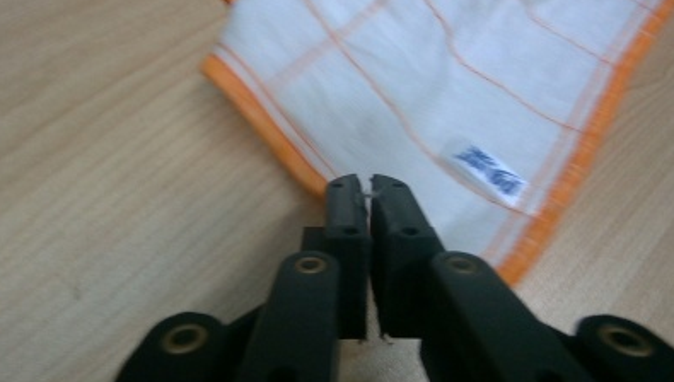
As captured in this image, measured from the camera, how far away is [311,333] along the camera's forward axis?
0.054 meters

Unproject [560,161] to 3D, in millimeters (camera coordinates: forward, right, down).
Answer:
(136, 82, -11)

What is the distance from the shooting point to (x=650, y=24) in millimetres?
170

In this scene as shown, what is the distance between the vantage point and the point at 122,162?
0.392 feet

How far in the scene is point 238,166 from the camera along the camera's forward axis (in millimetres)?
123

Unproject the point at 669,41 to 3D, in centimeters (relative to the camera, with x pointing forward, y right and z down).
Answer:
(16.8, 14.8, -6.6)

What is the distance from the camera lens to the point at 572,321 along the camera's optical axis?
0.365 ft

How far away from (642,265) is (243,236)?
0.423ft

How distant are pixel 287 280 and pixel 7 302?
0.089 m

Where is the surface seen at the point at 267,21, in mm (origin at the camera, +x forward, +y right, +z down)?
(146, -28, -67)

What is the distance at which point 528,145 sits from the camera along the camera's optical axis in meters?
0.138

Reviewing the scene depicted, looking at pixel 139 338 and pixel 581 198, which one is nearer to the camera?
pixel 139 338

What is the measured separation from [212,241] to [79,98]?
0.074 metres

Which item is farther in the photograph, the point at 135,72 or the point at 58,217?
the point at 135,72

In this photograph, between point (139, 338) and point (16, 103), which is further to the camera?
point (16, 103)

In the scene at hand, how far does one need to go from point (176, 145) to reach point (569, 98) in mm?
150

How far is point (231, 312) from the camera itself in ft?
0.338

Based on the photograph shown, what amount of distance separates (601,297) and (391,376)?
0.071m

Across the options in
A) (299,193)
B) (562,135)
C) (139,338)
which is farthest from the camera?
(562,135)

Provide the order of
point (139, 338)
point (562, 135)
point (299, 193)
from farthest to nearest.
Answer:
point (562, 135)
point (299, 193)
point (139, 338)

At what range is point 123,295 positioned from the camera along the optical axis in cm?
10.2

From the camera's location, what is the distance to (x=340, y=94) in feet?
0.456
